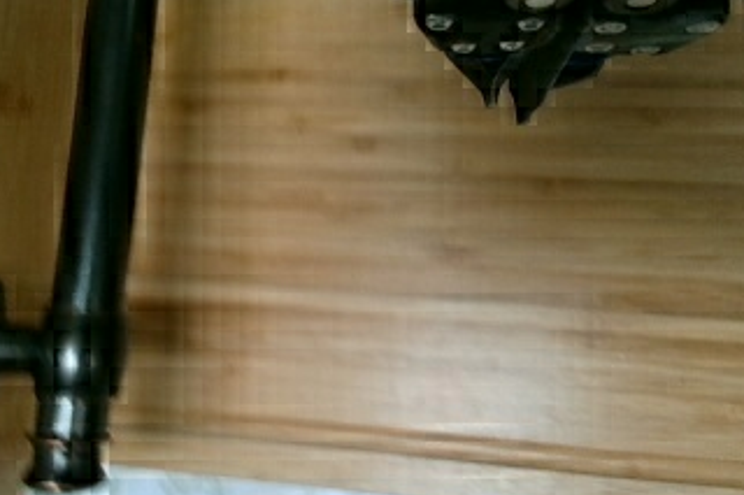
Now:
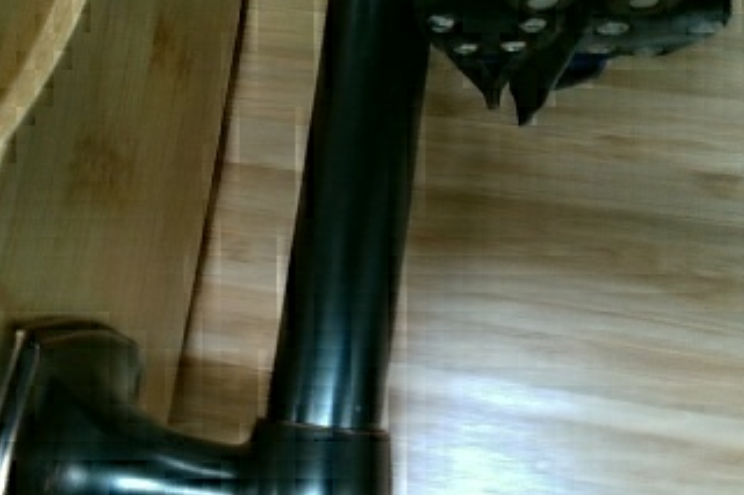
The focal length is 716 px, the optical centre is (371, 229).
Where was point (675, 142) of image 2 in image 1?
[337, 115]
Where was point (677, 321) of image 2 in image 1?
[340, 236]
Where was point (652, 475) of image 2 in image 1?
[325, 338]
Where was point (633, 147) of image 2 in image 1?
[310, 121]
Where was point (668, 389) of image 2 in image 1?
[335, 281]
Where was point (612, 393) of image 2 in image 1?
[300, 287]
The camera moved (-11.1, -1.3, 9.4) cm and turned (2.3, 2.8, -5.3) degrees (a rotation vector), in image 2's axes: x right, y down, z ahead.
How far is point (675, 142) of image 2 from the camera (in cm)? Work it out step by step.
In image 1: (337, 115)
Lens distortion: small
Corrected for the turn = (337, 115) rotated by (-2.3, -2.8, 5.3) degrees = (312, 140)
Disparity in x = 312 - 675 = -363 px
Pixels from centre = 312 - 371 = -59 px
Depth = (focal length × move right - pixels from centre × move ahead) / disparity = (716 × (-11.1) - (-59) × 9.4) / (-363) = (-7947.6 - (-554.6)) / (-363) = -7393 / (-363) = 20.4 cm
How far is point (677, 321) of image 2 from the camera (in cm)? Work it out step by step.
In image 1: (340, 236)
Lens distortion: small
Corrected for the turn = (340, 236) rotated by (-2.3, -2.8, 5.3) degrees = (303, 260)
Disparity in x = 303 - 677 = -374 px
Pixels from centre = 303 - 371 = -68 px
Depth = (focal length × move right - pixels from centre × move ahead) / disparity = (716 × (-11.1) - (-68) × 9.4) / (-374) = (-7947.6 - (-639.2)) / (-374) = -7308.4 / (-374) = 19.5 cm
